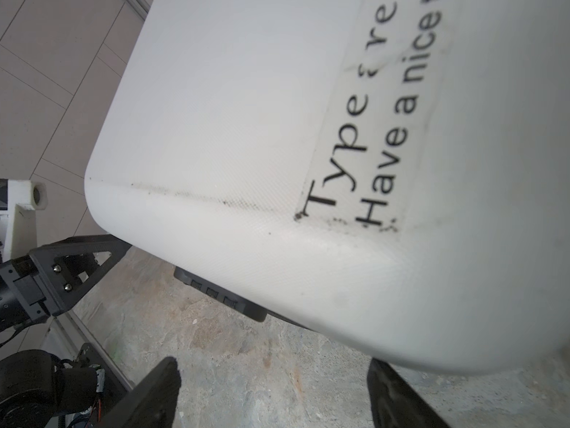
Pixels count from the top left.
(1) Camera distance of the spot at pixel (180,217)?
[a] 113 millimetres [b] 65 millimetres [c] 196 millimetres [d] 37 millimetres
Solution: a
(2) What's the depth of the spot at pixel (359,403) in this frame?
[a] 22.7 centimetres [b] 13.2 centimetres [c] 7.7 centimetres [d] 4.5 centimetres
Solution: a
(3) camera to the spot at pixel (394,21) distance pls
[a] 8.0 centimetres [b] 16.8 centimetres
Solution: a
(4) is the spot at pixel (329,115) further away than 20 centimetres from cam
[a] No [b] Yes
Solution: a
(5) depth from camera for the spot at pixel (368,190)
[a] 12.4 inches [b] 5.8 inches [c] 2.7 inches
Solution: c
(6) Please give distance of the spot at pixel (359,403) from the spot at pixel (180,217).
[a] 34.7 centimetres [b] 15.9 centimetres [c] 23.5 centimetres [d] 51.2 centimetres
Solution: c
